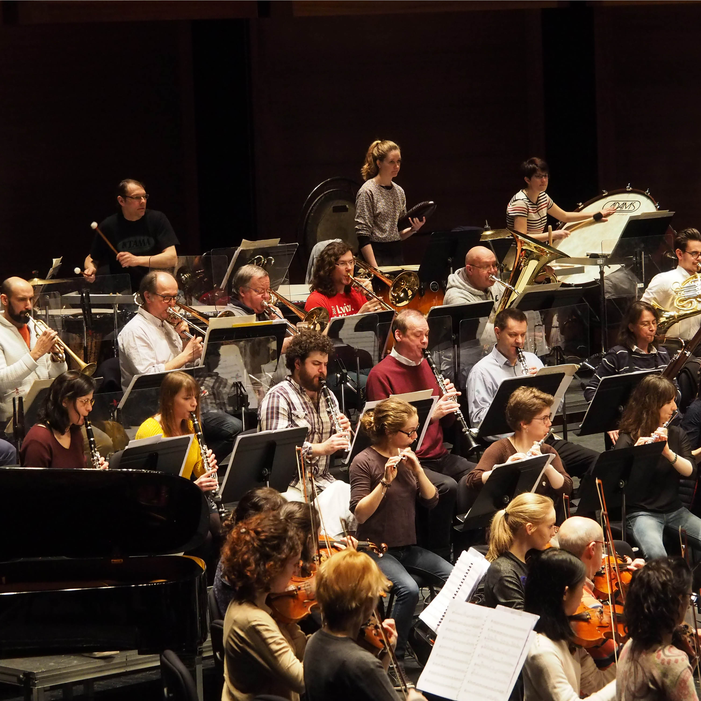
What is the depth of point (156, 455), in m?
9.328
